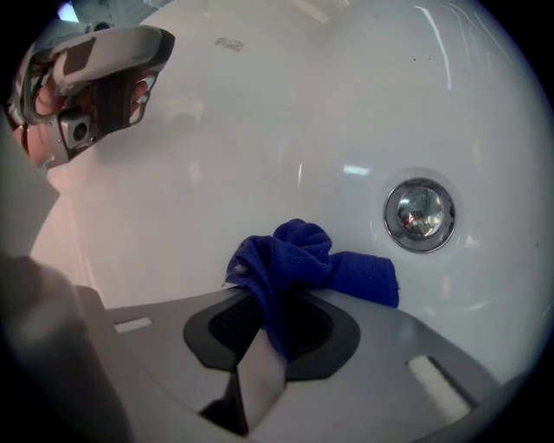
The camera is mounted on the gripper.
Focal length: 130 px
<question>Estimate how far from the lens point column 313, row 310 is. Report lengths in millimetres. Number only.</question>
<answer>73</answer>
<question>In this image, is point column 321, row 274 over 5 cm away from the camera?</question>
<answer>Yes</answer>
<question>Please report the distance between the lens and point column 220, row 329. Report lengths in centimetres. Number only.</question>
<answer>6.2</answer>
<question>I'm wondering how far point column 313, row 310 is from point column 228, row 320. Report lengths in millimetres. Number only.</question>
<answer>53</answer>
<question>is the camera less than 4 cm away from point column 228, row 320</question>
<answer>No</answer>
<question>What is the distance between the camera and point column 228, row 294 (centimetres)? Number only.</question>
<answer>8.1</answer>
